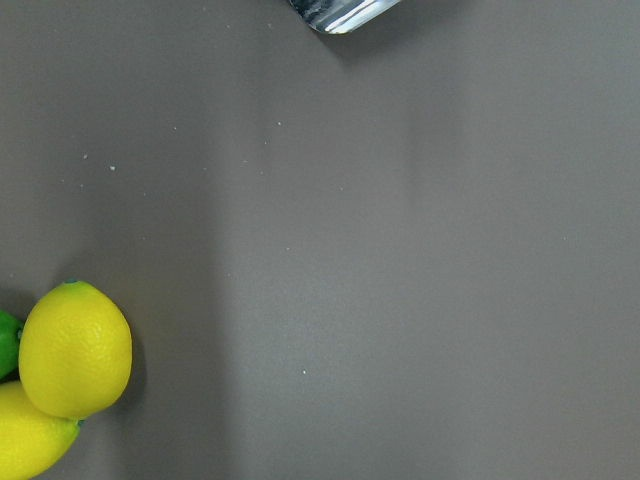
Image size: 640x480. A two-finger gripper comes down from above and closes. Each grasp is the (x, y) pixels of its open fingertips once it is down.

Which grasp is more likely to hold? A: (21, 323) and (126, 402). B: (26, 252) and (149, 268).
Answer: A

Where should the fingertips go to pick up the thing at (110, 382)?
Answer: [[25, 310], [128, 399]]

